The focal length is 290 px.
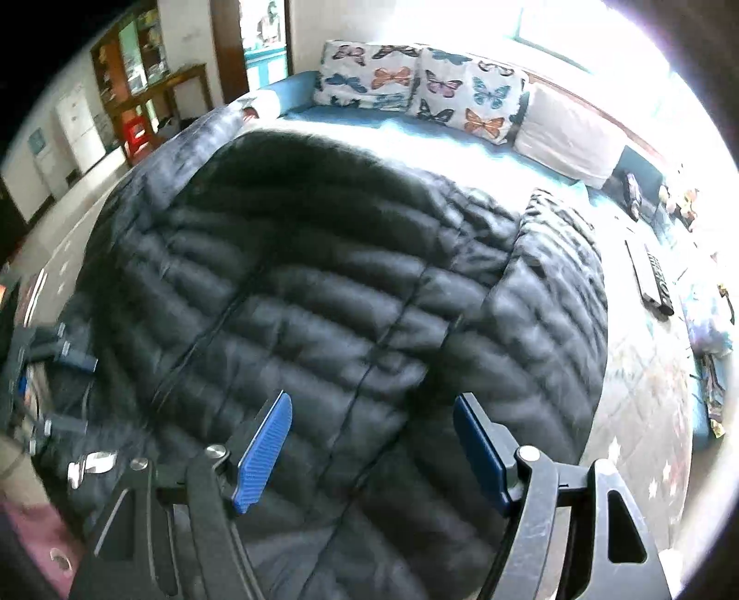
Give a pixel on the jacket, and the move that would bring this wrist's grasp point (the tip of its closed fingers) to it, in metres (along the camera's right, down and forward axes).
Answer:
[323,300], offset (-0.037, -0.051, 0.087)

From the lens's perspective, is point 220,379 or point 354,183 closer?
point 220,379

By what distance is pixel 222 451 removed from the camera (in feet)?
0.224

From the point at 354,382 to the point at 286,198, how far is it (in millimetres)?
187

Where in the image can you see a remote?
[651,281]

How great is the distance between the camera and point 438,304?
213 mm

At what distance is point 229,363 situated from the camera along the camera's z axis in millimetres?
189

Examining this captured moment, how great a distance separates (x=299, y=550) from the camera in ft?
0.430

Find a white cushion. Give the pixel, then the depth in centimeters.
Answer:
[568,134], 100.7 centimeters

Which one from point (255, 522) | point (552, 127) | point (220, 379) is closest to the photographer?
point (255, 522)

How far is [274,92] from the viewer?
1060mm

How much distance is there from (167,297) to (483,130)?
1.611 metres

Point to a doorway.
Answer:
[265, 54]

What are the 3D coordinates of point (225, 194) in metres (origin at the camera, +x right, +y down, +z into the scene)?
(-0.166, -0.143, 0.271)

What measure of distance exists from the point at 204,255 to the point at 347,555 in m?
0.275

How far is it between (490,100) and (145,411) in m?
1.746

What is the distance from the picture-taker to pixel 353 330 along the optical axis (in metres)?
0.205

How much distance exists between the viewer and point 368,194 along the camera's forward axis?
0.229 m

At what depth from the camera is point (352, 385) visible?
0.606 feet

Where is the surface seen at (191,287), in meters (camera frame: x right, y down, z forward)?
(-0.161, -0.029, 0.219)

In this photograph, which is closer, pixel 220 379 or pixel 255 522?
pixel 255 522
